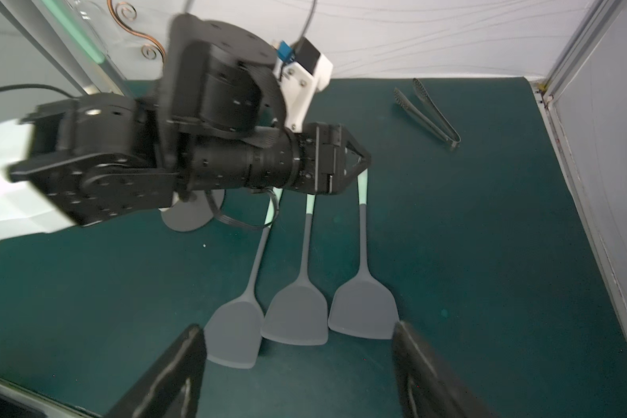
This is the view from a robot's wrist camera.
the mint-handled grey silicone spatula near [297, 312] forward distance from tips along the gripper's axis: 0.218 meters
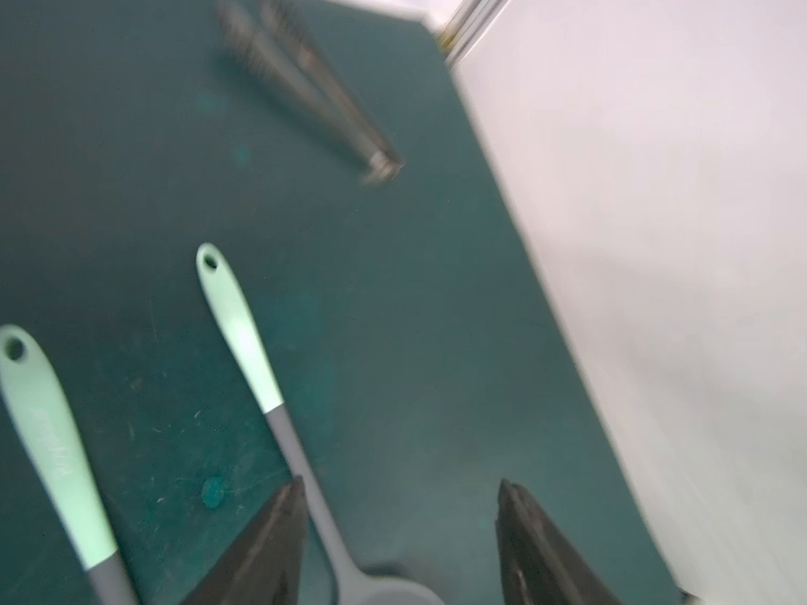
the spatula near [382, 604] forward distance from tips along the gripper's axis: 0.062 meters
